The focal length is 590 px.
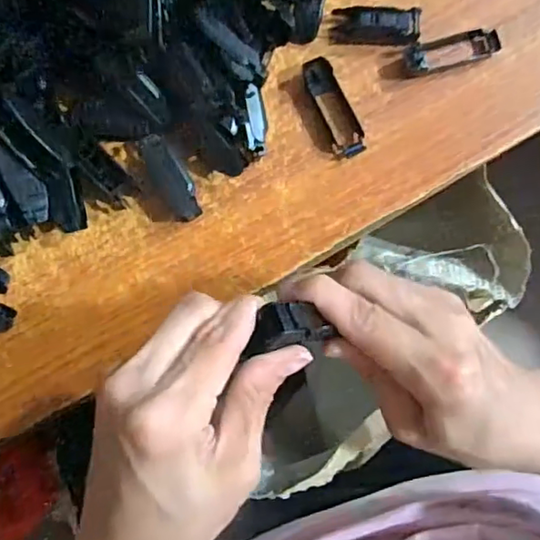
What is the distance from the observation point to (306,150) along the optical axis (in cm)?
33.4

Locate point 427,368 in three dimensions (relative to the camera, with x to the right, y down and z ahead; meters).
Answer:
(0.060, 0.038, 0.227)

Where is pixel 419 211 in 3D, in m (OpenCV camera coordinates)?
(0.132, -0.052, 0.522)

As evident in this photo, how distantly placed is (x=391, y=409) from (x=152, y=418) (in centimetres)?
10.6

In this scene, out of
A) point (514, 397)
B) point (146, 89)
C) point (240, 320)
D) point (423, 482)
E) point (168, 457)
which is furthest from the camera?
point (423, 482)

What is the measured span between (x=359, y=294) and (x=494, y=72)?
18.2 cm

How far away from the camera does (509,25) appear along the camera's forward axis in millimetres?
339

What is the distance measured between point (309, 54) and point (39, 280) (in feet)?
0.645

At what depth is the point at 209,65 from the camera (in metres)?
0.311

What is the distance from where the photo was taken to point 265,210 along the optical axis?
0.331 metres

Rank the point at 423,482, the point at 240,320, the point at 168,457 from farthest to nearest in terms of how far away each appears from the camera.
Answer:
1. the point at 423,482
2. the point at 240,320
3. the point at 168,457

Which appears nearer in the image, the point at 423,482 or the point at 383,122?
the point at 383,122

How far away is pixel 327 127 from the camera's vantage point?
1.089 feet

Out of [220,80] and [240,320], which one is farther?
[220,80]

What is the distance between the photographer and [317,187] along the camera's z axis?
333mm

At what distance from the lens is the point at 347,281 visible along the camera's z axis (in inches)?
9.57

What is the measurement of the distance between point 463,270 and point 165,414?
342mm

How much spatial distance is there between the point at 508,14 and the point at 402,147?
101 millimetres

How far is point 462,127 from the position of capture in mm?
338

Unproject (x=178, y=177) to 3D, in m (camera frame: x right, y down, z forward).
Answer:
(-0.048, -0.049, 0.312)

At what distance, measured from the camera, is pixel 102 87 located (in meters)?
0.303

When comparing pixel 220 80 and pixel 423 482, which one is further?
pixel 423 482

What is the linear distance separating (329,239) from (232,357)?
0.417ft
